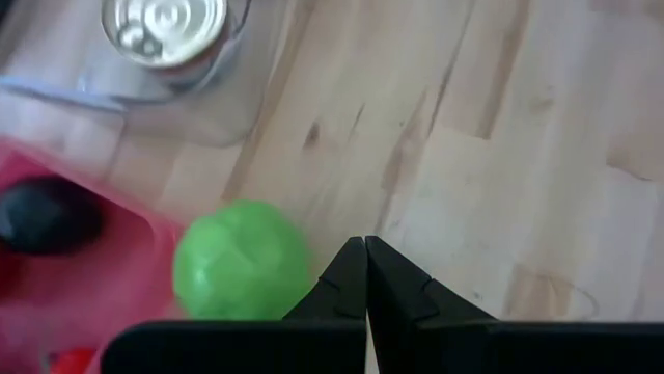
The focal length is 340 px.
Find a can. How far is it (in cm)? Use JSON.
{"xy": [169, 34], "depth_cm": 22.5}
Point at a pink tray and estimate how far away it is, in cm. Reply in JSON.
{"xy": [75, 297], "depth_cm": 24.3}
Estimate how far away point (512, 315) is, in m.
0.236
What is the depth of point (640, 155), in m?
0.250
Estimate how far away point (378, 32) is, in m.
0.269
